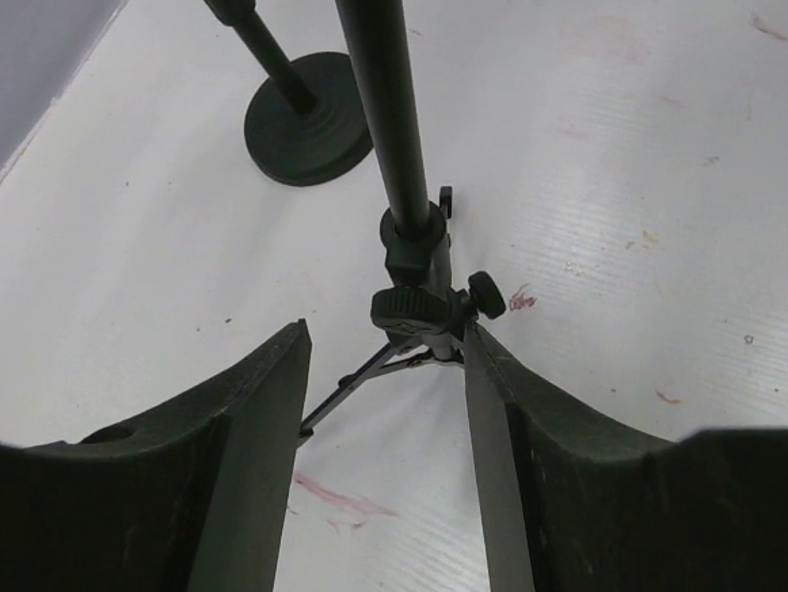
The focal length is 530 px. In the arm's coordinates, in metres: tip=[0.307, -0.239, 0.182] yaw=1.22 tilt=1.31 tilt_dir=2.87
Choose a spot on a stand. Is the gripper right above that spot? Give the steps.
Stand: pixel (307, 133)
Spot straight below the gripper: (483, 423)
Offset right in the image ≈ -0.110 m
Offset up in the image ≈ 0.201 m
Image right, in the arm's axes = (cos(yaw), sin(yaw)) = (cos(1.22), sin(1.22)) = (0.344, 0.939)
Image up, in the arm's axes = (-sin(yaw), cos(yaw)) = (-0.939, 0.344)
Move = offset right * image right + offset up * image up = -0.110 * (0.344, 0.939) + 0.201 * (-0.939, 0.344) = (-0.227, -0.034) m
New position = tip + move = (0.307, -0.239) + (-0.227, -0.034) = (0.080, -0.273) m
Distance to move = sqrt((-0.227)^2 + (-0.034)^2) = 0.230 m
Lined up (within 0.02 m)? 0.230 >= 0.02, so no
